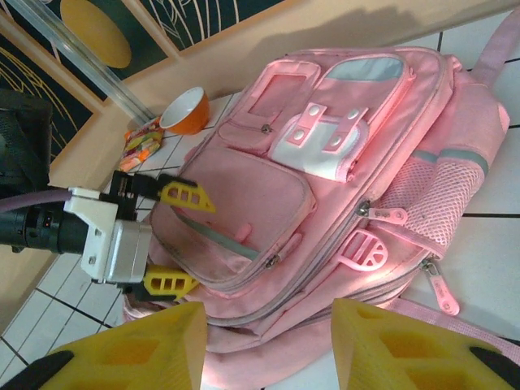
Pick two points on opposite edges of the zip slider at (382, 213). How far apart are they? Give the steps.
True size: about 3.9 cm
Edge pixels: (358, 208), (407, 218)
Size in the image = sqrt((407 - 358)^2 + (218 - 208)^2) = 50 px
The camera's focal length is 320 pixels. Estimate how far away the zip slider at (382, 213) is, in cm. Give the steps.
Distance from the camera = focal length * true size / size in the image = 320 * 3.9 / 50 = 25.0 cm
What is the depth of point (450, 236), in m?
0.24
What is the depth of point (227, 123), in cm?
47.2
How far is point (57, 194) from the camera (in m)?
0.23
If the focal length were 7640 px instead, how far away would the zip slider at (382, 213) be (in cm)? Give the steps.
Distance from the camera = focal length * true size / size in the image = 7640 * 3.9 / 50 = 595.9 cm
